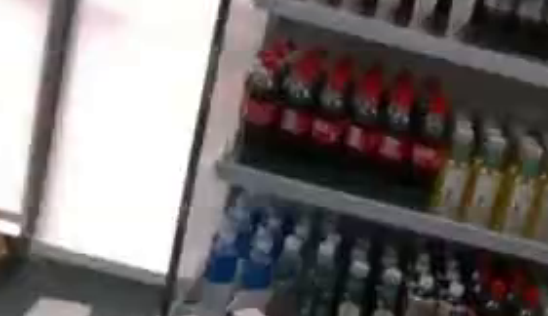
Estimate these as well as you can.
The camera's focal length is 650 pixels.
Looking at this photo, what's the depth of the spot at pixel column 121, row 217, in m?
2.130 m.

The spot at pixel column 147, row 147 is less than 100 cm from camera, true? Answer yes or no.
No.

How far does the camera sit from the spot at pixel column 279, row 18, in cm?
161.0 cm.

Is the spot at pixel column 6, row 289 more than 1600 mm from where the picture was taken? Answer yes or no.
Yes.

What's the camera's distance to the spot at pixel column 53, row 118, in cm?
207.7 cm.

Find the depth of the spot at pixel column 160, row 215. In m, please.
2.104 m.

